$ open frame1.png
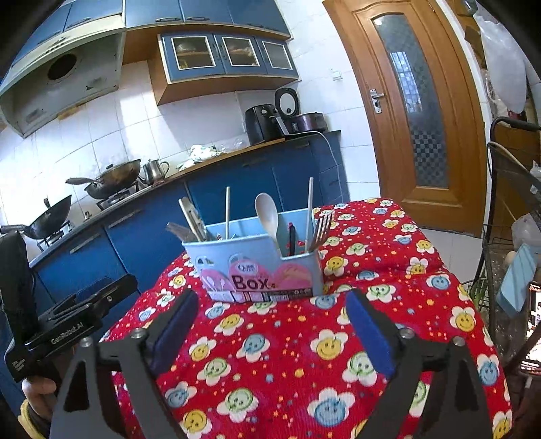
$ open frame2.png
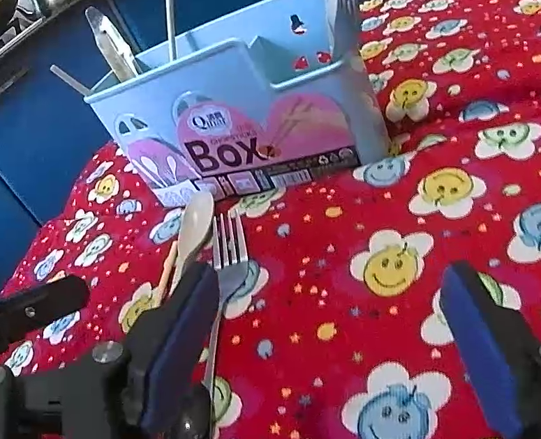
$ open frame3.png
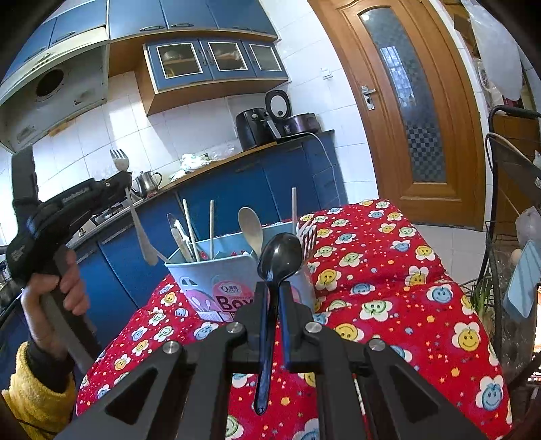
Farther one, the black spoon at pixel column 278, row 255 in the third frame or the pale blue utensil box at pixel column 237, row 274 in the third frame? The pale blue utensil box.
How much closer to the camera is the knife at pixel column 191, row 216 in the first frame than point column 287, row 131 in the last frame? 1.057 metres.
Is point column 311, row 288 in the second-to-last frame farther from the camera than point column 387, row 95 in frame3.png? No.
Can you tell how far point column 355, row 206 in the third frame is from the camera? Approx. 0.484 metres.
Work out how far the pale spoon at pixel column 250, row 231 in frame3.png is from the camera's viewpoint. Approx. 0.267 metres.
